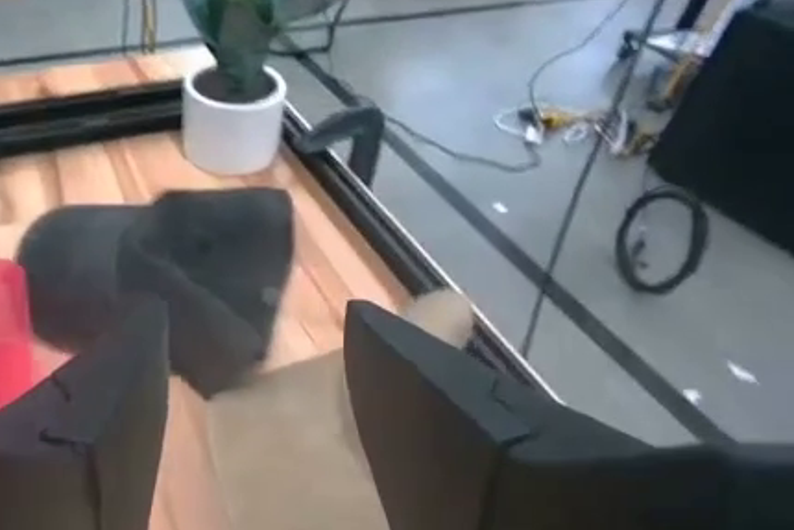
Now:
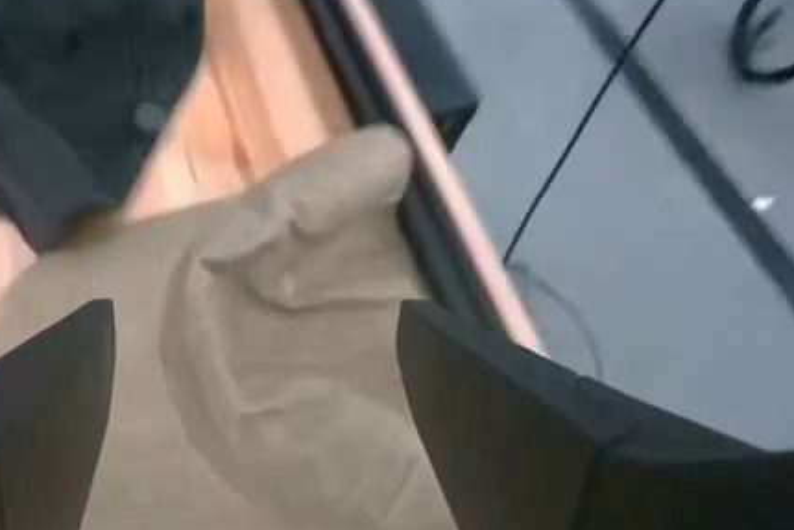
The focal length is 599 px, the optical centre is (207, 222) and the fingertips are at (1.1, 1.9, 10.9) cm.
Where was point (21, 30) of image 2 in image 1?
[179, 236]
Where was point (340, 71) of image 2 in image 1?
[392, 261]
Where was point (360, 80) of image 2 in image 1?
[413, 264]
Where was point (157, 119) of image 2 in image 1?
[276, 297]
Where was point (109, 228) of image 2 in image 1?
[258, 375]
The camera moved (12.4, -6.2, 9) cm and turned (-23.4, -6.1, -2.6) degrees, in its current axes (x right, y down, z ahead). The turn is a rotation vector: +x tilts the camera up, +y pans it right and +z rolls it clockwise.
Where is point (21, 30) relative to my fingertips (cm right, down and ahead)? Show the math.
Same point in image 1: (179, 236)
Lens distortion: small
Without the rotation = (179, 236) rotated by (23.4, 6.1, 2.6) degrees = (249, -21)
Shift in x = 249 - 21 = 228 px
Pixels from centre = 249 - 207 = 42 px
Depth = (focal length * move right - pixels from centre * move ahead) / shift = (599 * 12.4 - 42 * 9) / 228 = (7427.6 - 378) / 228 = 7049.6 / 228 = 30.9 cm
Right of the camera = (x - centre x) * depth / focal length = (21 - 207) * 30.9 / 599 = -9.6 cm
Down from the camera = (y - centre y) * depth / focal length = (30 - 222) * 30.9 / 599 = -9.9 cm
From the fingertips = (right, down, depth) - fingertips = (-9.6, -9.9, 30.9) - (1.1, 1.9, 10.9) = (-10.7, -11.8, 20.0) cm
Between the fingers? no
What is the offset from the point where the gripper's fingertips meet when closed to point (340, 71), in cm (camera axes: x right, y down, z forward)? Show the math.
Same point in image 1: (392, 261)
Lens distortion: small
Without the rotation = (392, 261) rotated by (23.4, 6.1, 2.6) degrees = (482, 15)
Shift in x = 482 - 340 = 142 px
Pixels from centre = 482 - 207 = 275 px
Depth = (focal length * move right - pixels from centre * move ahead) / shift = (599 * 12.4 - 275 * 9) / 142 = (7427.6 - 2475) / 142 = 4952.6 / 142 = 34.9 cm
Right of the camera = (x - centre x) * depth / focal length = (340 - 207) * 34.9 / 599 = 7.7 cm
Down from the camera = (y - centre y) * depth / focal length = (71 - 222) * 34.9 / 599 = -8.8 cm
From the fingertips = (right, down, depth) - fingertips = (7.7, -8.8, 34.9) - (1.1, 1.9, 10.9) = (6.6, -10.7, 24.0) cm
Between the fingers? no
